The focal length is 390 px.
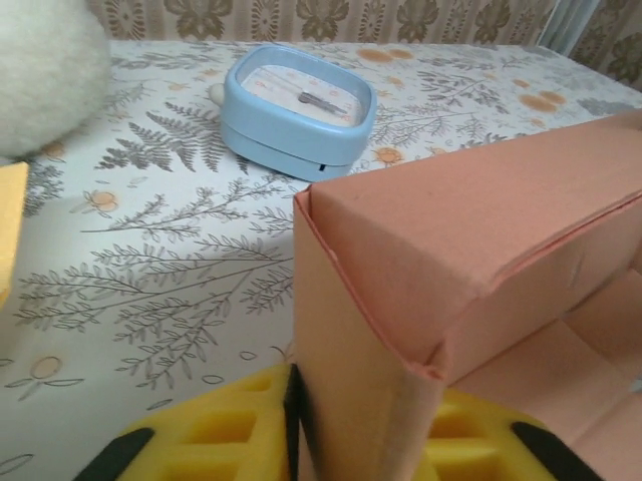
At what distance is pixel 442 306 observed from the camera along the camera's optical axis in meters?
0.05

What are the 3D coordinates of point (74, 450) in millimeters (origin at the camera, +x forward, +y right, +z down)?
(120, -77, 65)

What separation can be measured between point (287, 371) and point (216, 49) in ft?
1.21

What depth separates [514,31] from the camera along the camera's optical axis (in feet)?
1.98

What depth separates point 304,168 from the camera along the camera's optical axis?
0.757 ft

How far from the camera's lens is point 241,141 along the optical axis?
22.7 cm

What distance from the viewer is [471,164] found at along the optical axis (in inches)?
3.09

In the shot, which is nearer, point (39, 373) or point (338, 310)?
point (338, 310)

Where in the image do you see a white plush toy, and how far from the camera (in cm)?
(45, 70), 17.0 cm

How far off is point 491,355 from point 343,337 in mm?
130

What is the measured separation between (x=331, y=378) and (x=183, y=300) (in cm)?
11.2

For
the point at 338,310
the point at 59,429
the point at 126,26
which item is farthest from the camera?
the point at 126,26

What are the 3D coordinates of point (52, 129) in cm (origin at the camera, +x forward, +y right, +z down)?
(19.4, -13.6, -5.6)

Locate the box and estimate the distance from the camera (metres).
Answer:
(471, 230), 0.056 metres

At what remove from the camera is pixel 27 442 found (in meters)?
0.12

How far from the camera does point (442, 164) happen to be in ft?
0.26

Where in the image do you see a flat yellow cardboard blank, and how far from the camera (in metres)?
(8, 221), 0.129 metres

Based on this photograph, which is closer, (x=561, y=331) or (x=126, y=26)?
(x=561, y=331)

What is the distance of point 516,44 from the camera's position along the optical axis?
0.63 m

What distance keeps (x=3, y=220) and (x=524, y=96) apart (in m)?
0.46
